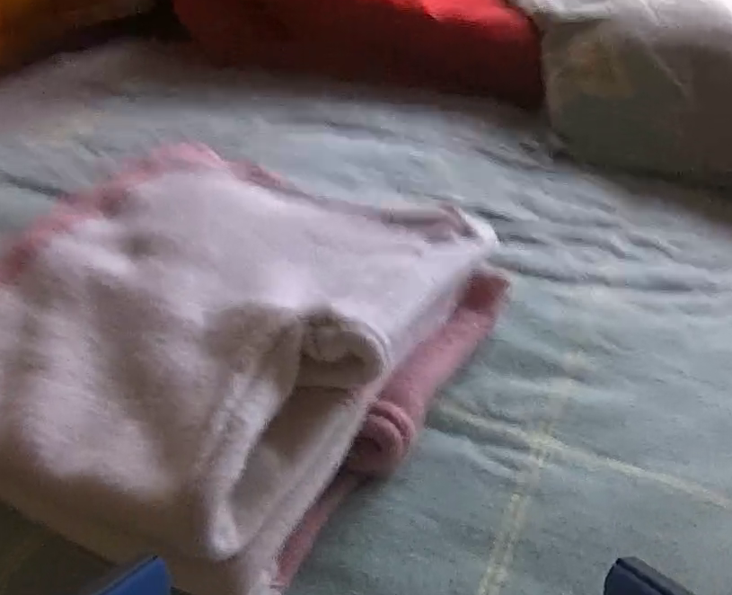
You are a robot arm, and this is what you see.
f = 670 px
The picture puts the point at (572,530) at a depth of 23.8 centimeters.
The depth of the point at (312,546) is 22.4 centimeters.
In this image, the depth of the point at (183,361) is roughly 23.7 centimeters.
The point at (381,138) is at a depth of 62.9 centimeters.
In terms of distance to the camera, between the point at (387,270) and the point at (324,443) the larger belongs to the point at (387,270).
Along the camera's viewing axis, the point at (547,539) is 23.3 centimeters out.
